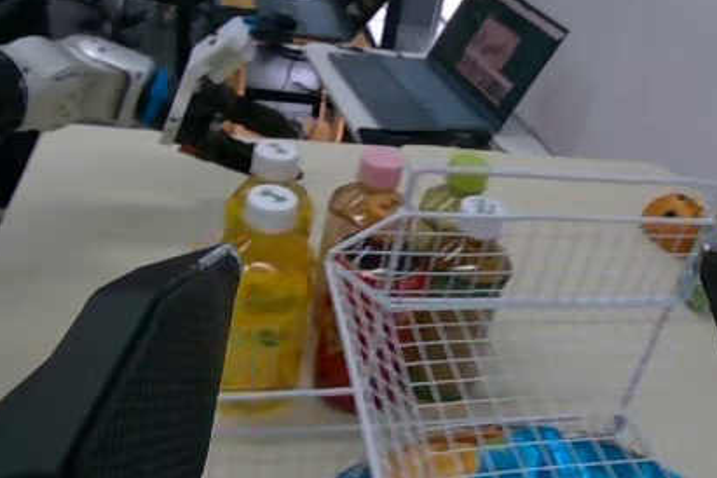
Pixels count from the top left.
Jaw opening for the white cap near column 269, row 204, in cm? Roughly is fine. ~3 centimeters.
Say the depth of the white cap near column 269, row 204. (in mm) ~390 millimeters.
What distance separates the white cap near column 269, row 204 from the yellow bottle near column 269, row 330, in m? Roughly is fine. ~0.08 meters.
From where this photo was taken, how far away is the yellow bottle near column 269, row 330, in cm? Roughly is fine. ~42 centimeters.
